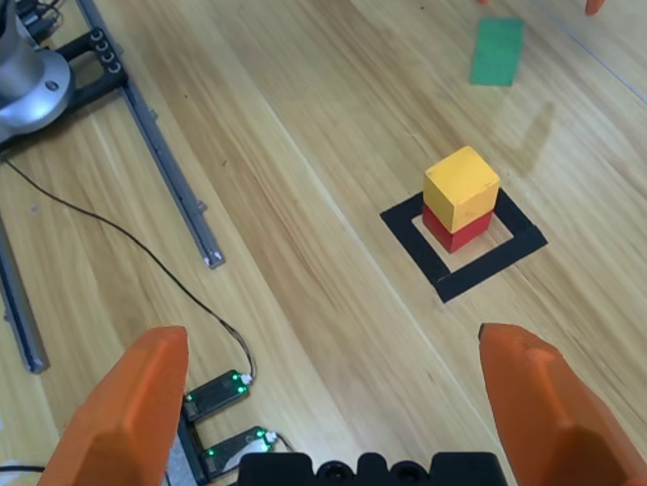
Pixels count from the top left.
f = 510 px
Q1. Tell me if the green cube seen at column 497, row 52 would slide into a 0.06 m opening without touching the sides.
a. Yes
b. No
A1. a

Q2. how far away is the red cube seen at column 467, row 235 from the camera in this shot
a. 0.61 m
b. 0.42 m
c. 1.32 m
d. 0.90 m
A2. b

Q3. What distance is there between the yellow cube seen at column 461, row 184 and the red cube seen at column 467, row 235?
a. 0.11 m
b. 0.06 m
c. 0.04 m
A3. b

